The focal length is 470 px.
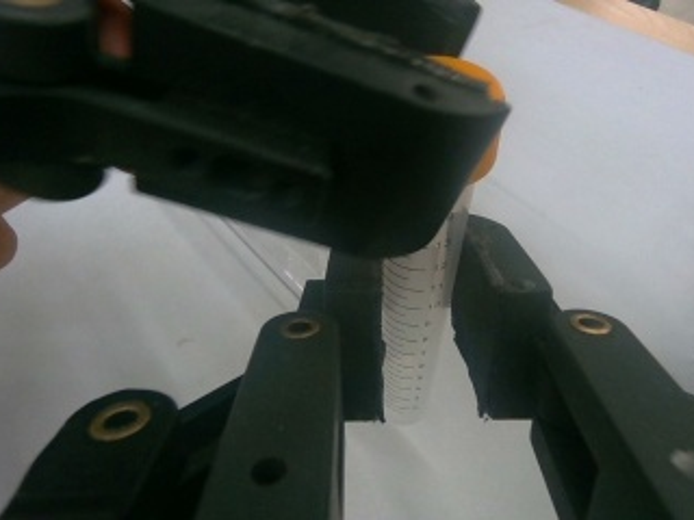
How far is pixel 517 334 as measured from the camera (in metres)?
0.075

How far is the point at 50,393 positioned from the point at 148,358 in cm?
3.6

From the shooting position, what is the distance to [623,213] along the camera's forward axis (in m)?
0.232

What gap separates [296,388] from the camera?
60 mm

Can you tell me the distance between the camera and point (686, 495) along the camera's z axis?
43mm

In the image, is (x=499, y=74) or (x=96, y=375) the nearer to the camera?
(x=96, y=375)

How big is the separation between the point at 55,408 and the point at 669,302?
0.253 meters

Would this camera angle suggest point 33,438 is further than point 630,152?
No

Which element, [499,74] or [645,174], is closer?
[645,174]

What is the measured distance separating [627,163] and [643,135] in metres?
0.032

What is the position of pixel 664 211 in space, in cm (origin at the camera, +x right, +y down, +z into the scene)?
(16.5, -2.5, 23.1)

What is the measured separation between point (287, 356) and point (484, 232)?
0.156 ft

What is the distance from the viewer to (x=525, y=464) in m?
0.160

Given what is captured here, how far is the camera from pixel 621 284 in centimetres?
20.4

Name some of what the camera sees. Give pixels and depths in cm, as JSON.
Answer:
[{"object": "centrifuge tube", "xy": [417, 326], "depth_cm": 9.7}]

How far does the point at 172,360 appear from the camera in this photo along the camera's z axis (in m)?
0.192

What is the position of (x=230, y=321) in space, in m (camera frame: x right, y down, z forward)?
(-0.048, 0.026, 0.203)

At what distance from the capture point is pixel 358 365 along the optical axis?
0.078 meters
